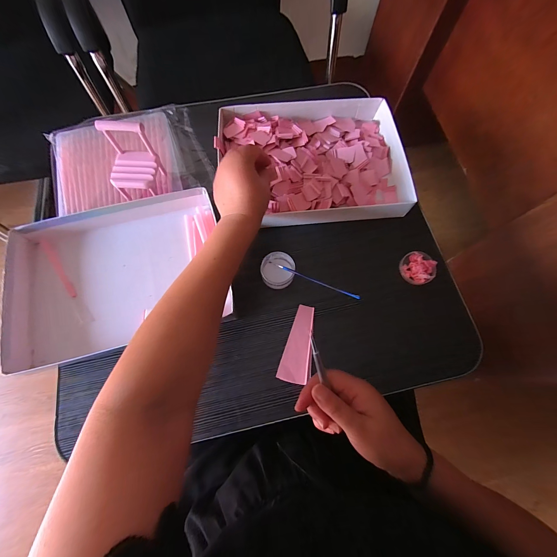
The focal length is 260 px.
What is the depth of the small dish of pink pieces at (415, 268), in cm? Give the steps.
Edge pixels: (398, 268), (436, 268)
Physical span ≈ 5.9 cm
Span in the image = 436 - 398 = 38 px
Depth = focal length * physical span / span in the image = 260 * 5.9 / 38 = 40.4 cm
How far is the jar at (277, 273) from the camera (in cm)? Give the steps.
Edge pixels: (277, 251), (277, 289)
Physical span ≈ 5.8 cm
Span in the image = 289 - 251 = 38 px
Depth = focal length * physical span / span in the image = 260 * 5.8 / 38 = 39.7 cm
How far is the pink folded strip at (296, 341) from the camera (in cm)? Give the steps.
Edge pixels: (310, 306), (290, 383)
Physical span ≈ 11.4 cm
Span in the image = sqrt((310 - 290)^2 + (383 - 306)^2) = 80 px
Depth = focal length * physical span / span in the image = 260 * 11.4 / 80 = 37.0 cm
